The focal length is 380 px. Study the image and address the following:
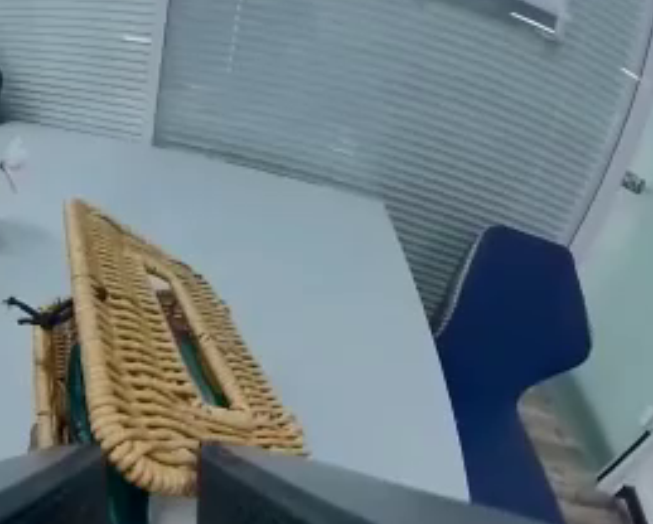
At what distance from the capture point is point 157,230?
1.640 feet

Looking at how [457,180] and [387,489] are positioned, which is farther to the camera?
[457,180]

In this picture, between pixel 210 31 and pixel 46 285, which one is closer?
pixel 46 285

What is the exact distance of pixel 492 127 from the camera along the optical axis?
2.905 ft

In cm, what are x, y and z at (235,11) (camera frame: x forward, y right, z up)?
(73.8, -15.3, 54.6)

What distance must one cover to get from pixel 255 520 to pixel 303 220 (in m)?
0.624

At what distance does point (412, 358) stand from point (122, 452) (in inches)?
15.56

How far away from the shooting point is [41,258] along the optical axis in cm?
35.4

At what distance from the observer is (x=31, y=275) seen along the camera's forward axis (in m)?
0.324

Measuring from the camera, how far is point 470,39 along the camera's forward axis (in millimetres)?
798

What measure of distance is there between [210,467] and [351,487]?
0.125 ft

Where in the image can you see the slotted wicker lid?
(165, 326)

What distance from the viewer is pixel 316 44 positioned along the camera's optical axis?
0.785 meters

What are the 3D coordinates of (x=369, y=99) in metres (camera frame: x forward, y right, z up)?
(0.845, 0.108, 0.347)

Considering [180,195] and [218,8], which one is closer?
[180,195]

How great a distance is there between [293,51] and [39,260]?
0.687 meters

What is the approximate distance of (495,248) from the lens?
2.696 feet

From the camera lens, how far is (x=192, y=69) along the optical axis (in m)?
0.784
